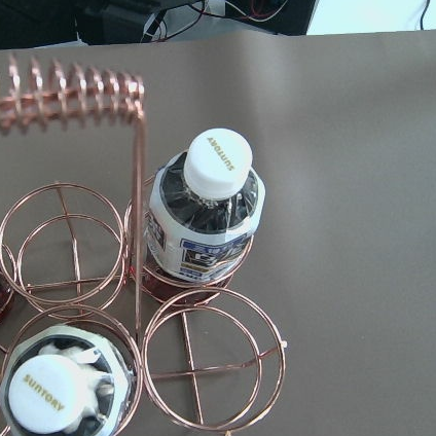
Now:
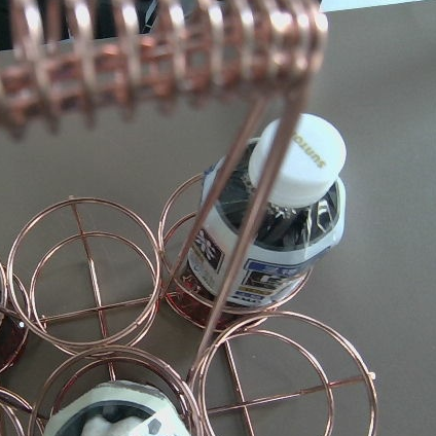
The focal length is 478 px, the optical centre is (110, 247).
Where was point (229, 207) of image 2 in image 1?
[170, 197]
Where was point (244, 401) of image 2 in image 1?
[193, 369]
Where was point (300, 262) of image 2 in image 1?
[221, 244]
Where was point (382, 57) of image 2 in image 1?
[350, 80]
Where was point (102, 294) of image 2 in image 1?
[81, 269]
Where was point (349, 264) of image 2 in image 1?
[297, 260]
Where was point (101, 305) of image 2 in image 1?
[80, 279]
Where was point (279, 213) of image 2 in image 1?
[205, 204]
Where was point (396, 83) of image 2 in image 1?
[359, 105]
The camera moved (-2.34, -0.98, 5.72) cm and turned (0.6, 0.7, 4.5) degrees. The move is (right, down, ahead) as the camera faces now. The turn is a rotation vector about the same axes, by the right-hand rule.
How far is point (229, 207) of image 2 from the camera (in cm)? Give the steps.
Same point in image 1: (170, 197)
Lens distortion: small
Corrected for the turn = (170, 197) rotated by (-0.6, -0.7, -4.5) degrees = (160, 198)
Parallax in x = 160 - 229 = -69 px
Pixels from centre = 160 - 110 = 50 px
Depth = (focal length * move right - pixels from centre * move ahead) / parallax = (478 * (-2.34) - 50 * 5.72) / (-69) = (-1118.52 - 286) / (-69) = -1404.52 / (-69) = 20.4 cm
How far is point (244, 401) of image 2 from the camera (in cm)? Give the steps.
Same point in image 1: (193, 369)
Lens distortion: small
Corrected for the turn = (193, 369) rotated by (-0.6, -0.7, -4.5) degrees = (197, 367)
Parallax in x = 197 - 244 = -47 px
Pixels from centre = 197 - 110 = 87 px
Depth = (focal length * move right - pixels from centre * move ahead) / parallax = (478 * (-2.34) - 87 * 5.72) / (-47) = (-1118.52 - 497.64) / (-47) = -1616.16 / (-47) = 34.4 cm
